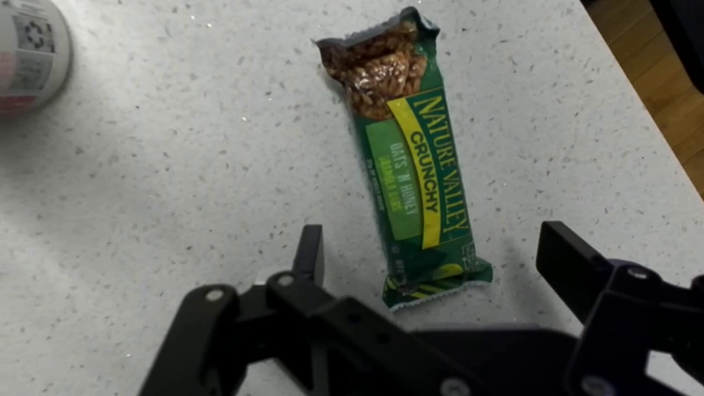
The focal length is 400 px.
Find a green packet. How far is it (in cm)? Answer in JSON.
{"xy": [380, 61], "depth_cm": 16.0}
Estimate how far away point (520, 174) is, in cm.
19.8
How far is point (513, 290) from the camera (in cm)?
21.4
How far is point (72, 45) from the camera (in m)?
0.171
